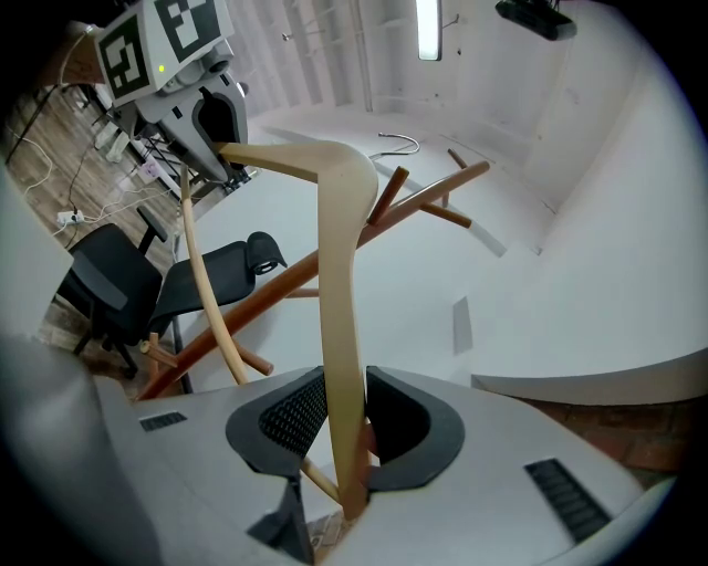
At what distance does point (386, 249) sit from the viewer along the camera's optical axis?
86.8 cm

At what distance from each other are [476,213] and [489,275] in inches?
18.98

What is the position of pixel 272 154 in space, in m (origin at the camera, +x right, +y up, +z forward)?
(-0.068, 0.108, 0.111)

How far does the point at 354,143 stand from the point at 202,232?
1.751 m

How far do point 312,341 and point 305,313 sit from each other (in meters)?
0.139

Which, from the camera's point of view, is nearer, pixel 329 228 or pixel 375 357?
pixel 329 228

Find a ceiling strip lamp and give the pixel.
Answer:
[428,28]

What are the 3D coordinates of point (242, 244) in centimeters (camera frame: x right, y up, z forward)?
(-60.4, 21.0, 79.9)

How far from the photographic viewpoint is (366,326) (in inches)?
28.16

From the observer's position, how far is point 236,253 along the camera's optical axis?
2.515 feet

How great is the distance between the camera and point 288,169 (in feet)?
0.380

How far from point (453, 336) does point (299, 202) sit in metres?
1.296

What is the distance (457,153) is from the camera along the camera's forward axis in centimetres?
110.3

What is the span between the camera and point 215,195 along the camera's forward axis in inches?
88.95

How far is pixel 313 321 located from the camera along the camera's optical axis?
0.773 meters

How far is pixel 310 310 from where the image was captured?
0.797m

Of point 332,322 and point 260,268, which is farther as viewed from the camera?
point 260,268

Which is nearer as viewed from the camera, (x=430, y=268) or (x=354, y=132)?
(x=430, y=268)
